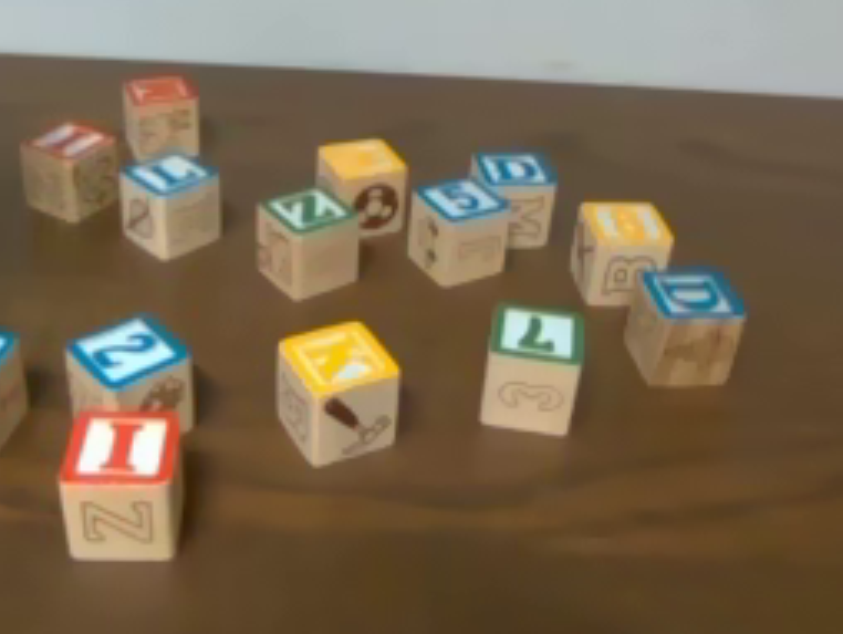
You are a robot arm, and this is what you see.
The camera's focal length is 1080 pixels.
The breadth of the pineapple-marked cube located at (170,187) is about 3.9 centimetres.
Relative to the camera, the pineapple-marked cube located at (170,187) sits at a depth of 42.5 centimetres.
